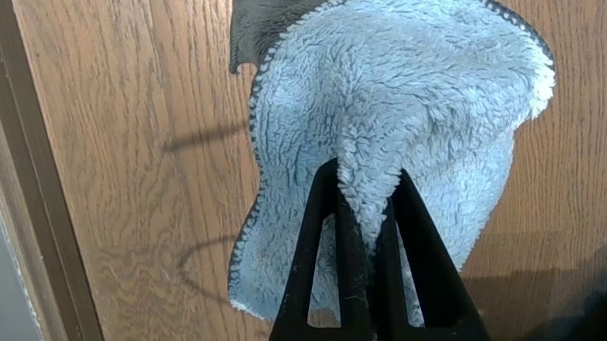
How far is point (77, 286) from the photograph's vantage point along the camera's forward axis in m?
0.516

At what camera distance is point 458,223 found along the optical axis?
15.0 cm

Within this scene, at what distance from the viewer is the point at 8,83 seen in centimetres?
42.6

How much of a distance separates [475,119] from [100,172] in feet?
1.418

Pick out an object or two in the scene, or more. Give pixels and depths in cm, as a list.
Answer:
- cloth (393, 107): 12.6 cm

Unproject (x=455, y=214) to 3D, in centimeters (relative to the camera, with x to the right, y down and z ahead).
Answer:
(4.5, 1.3, 14.9)

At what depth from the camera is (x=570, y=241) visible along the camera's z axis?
509 millimetres

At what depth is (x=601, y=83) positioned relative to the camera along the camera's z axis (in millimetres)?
451

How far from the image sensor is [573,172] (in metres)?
0.482

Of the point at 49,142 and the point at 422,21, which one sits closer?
the point at 422,21

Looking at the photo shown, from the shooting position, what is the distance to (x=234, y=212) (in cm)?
50.6

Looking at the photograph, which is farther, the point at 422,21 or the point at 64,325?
the point at 64,325

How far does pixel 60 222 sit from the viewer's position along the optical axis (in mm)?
490

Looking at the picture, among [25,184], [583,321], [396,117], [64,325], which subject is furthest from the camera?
[583,321]

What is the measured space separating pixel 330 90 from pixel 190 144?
14.35 inches

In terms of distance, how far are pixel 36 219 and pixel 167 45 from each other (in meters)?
0.194

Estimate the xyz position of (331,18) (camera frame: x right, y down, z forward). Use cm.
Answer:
(0.8, -4.2, 14.2)

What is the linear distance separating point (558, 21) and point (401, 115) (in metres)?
0.382
